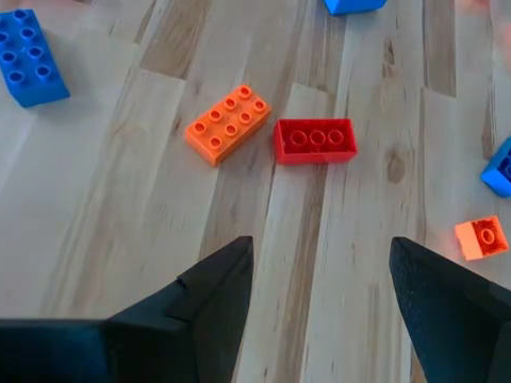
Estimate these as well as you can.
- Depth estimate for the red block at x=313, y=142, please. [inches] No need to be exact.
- 11 in
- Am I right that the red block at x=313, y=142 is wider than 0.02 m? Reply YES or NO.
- YES
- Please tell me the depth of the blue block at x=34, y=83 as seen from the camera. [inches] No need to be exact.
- 9 in
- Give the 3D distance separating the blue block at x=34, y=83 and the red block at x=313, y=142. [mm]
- 201 mm
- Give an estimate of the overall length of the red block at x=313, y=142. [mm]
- 68 mm
